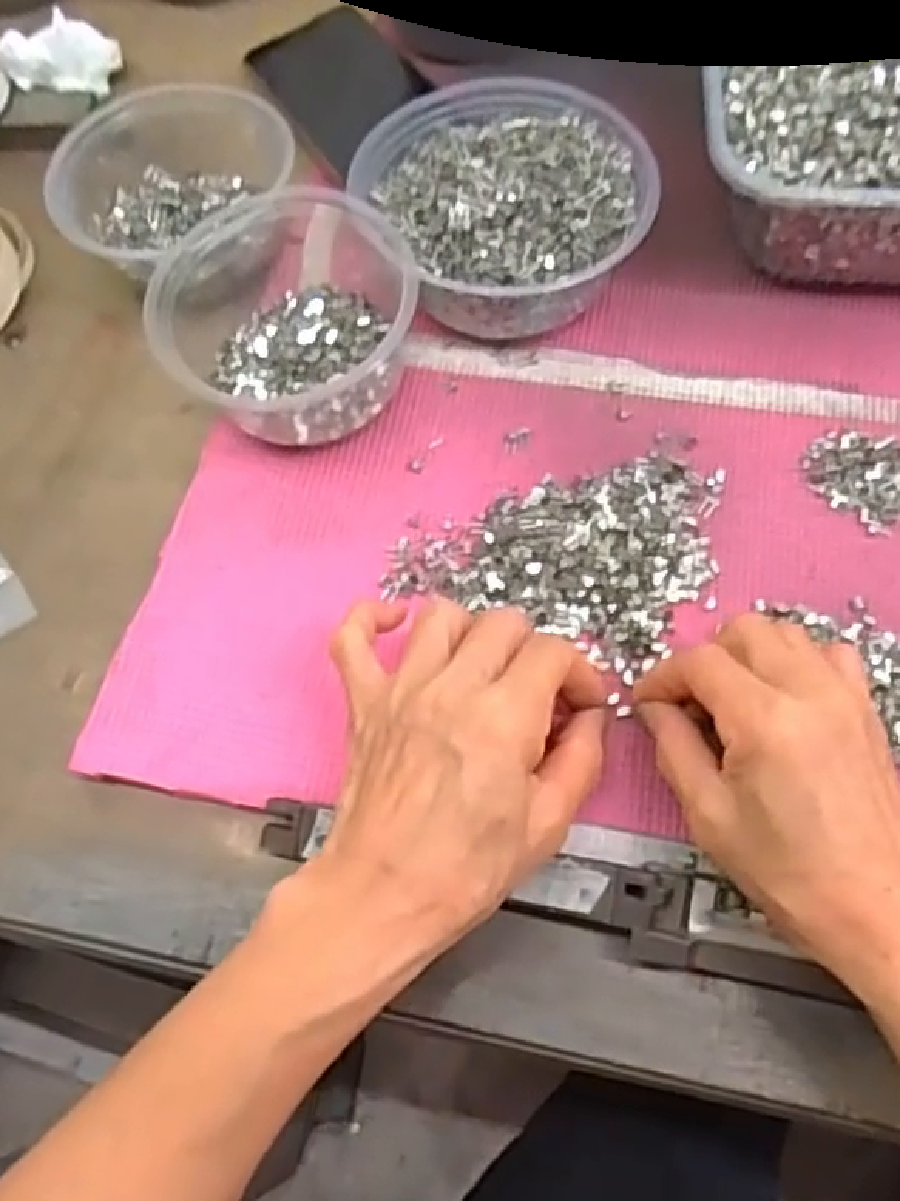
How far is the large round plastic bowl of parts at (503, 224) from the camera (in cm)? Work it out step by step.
Edge pixels: (346, 187), (662, 187)
Actual size ≈ 15.1 cm
Size in the image = 662 - 346 = 316 px
Focal length ≈ 990 px
Depth = focal length * actual size / size in the image = 990 * 15.1 / 316 = 47.3 cm
